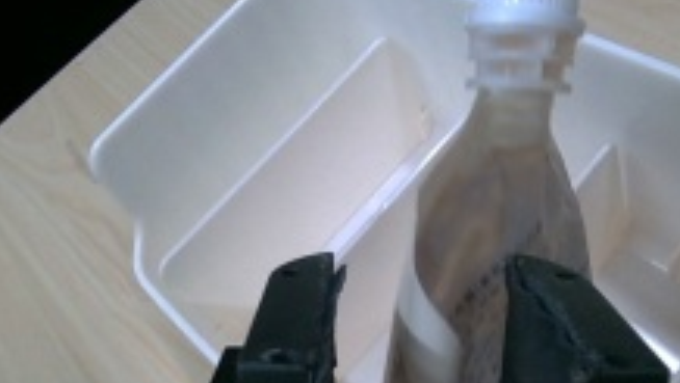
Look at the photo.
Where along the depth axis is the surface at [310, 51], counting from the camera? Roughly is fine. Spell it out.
Two hundred eighty-two millimetres
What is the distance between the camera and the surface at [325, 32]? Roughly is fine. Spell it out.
Two hundred seventy-nine millimetres
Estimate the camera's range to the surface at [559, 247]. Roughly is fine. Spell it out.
One hundred twelve millimetres
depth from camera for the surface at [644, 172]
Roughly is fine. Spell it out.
Two hundred eleven millimetres
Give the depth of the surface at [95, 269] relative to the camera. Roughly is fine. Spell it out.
Three hundred forty-six millimetres
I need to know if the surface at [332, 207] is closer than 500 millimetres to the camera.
Yep
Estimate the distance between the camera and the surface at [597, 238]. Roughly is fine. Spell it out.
Two hundred thirty millimetres
